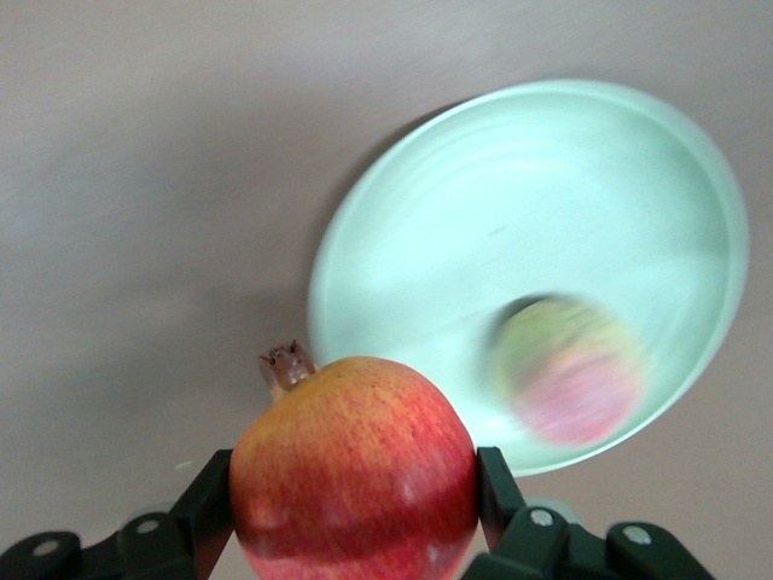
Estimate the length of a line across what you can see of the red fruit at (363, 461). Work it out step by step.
Actual size ≈ 7.3 cm
Edges: (231, 461), (475, 461)
Apparent size = 475 - 231 = 244 px
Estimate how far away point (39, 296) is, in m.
0.256
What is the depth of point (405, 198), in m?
0.239
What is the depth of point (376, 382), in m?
0.144
